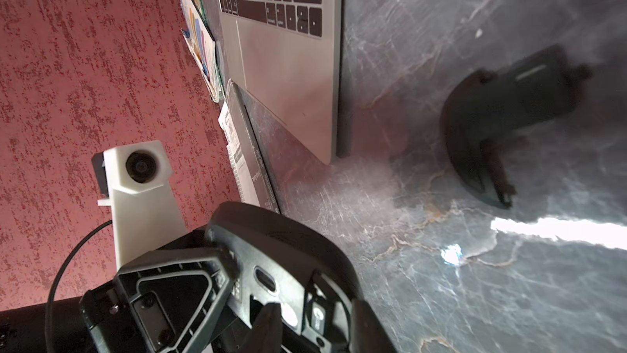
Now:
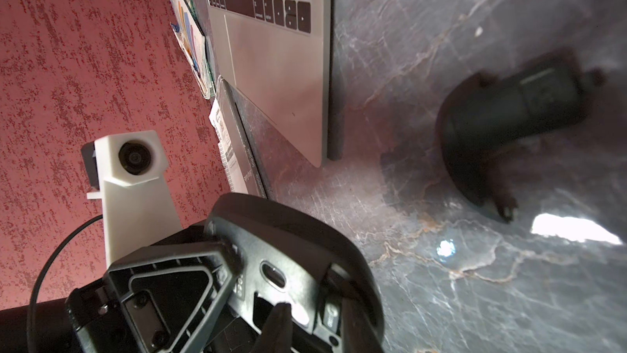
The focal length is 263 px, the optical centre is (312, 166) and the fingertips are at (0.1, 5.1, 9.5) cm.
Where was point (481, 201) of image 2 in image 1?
[482, 189]
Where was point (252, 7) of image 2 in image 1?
[264, 13]
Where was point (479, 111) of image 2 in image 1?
[480, 105]
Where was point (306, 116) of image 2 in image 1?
[316, 115]
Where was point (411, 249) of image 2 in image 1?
[417, 240]
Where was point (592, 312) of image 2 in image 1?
[586, 288]
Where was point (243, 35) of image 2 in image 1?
[255, 40]
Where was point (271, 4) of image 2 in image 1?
[283, 10]
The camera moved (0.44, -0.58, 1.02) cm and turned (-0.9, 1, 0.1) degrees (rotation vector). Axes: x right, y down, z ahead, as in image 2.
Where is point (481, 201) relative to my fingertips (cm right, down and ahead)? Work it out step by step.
In image 1: (482, 189)
Lens distortion: small, but non-square pixels can throw off triangulation
Depth by eye ≈ 10.4 cm
Right of the camera = (x − centre x) × depth / focal length = (481 − 312) × 10.4 / 263 = 6.7 cm
Down from the camera = (y − centre y) × depth / focal length = (201 − 166) × 10.4 / 263 = 1.4 cm
Offset = (right, down, depth) − fingertips = (6.7, 1.4, 10.4) − (0.1, 5.1, 9.5) = (6.6, -3.7, 0.9) cm
Between the fingers? no
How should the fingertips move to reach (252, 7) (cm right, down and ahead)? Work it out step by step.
In image 1: (264, 13)
Lens distortion: small
Without the rotation = (264, 13) rotated by (0.9, -1, -0.1) degrees = (258, 7)
Shift in x = 258 − 252 = 6 px, too small to triangulate
Depth by eye ≈ 24.2 cm
Right of the camera ≈ -5.5 cm
Down from the camera ≈ -13.7 cm
Offset = (right, down, depth) − fingertips = (-5.5, -13.7, 24.2) − (0.1, 5.1, 9.5) = (-5.6, -18.8, 14.7) cm
Between the fingers? no
